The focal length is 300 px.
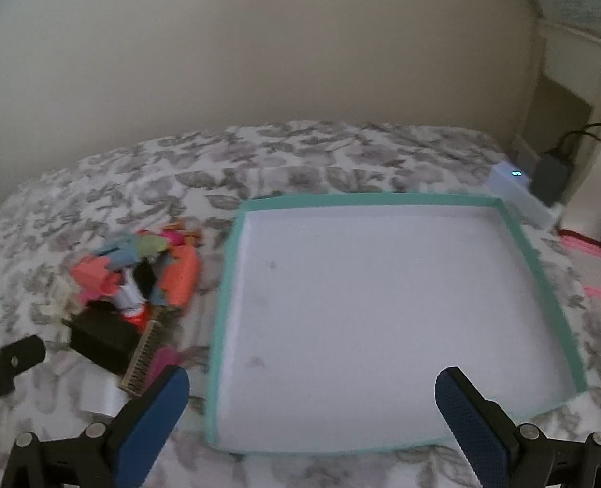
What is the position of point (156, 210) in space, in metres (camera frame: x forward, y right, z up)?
(0.365, -0.193, 0.049)

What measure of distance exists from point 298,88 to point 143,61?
328mm

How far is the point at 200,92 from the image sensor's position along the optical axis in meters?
0.513

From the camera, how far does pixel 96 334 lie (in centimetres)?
17.9

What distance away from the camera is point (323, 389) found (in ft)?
0.635

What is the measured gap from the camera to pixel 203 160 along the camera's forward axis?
1.443 feet

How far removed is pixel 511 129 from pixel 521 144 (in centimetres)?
4.4

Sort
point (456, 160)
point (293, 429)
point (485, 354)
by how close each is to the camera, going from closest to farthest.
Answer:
point (293, 429) → point (485, 354) → point (456, 160)

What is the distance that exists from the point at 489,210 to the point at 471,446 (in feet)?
0.995

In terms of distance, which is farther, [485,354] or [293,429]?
[485,354]

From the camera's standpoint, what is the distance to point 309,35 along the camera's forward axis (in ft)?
1.424

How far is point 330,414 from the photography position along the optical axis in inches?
7.10

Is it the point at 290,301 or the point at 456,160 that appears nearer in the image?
the point at 290,301

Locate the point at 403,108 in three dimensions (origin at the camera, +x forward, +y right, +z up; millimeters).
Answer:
(506, 193, 265)

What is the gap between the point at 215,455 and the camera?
0.165m

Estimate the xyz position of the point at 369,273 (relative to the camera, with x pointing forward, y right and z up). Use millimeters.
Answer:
(261, 62, -26)

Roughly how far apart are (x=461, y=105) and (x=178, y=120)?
1.864 ft

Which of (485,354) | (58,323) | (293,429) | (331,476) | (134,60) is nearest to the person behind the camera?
(331,476)

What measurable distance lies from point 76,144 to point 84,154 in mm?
40

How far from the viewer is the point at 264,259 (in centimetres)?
28.3

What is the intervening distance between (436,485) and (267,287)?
21.3cm

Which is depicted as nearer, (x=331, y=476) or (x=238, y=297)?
(x=331, y=476)

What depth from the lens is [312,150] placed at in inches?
16.85
